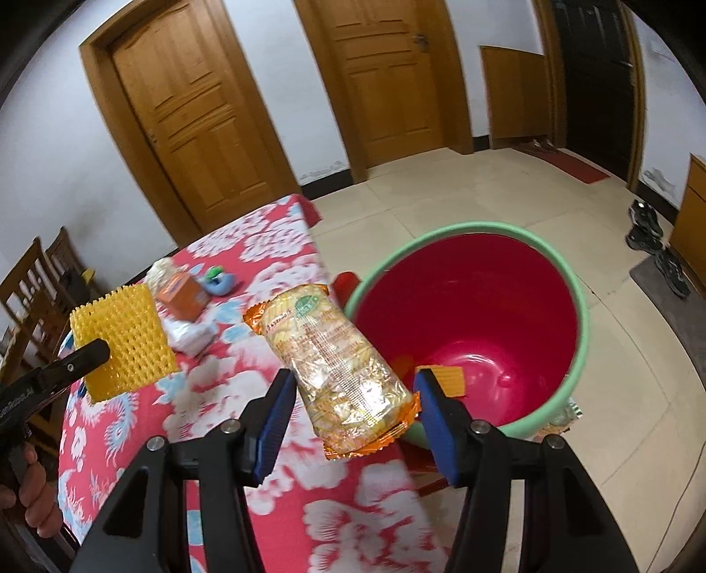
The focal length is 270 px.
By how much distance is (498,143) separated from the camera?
64.97 inches

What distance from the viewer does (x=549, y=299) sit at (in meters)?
0.24

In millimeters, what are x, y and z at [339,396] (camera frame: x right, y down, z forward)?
(-6, 37, 107)

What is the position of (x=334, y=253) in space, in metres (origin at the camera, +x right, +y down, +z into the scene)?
(-0.089, -0.249, 1.251)

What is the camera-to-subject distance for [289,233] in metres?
0.35

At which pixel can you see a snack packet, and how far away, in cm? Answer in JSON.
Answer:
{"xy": [335, 357], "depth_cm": 11.6}

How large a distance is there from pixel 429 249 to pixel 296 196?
0.26m

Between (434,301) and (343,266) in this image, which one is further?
(343,266)

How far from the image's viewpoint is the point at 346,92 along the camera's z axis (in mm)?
1339

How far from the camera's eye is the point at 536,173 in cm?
133.1

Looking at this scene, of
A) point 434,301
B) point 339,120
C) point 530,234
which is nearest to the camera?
point 530,234

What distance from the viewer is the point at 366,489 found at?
13.0 centimetres

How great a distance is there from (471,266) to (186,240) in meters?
2.00

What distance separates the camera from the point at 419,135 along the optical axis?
175.7cm

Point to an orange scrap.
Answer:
[445,381]

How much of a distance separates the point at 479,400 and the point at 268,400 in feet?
1.30

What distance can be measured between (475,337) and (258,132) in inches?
70.38

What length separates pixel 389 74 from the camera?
1.37 metres

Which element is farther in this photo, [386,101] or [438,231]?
[386,101]
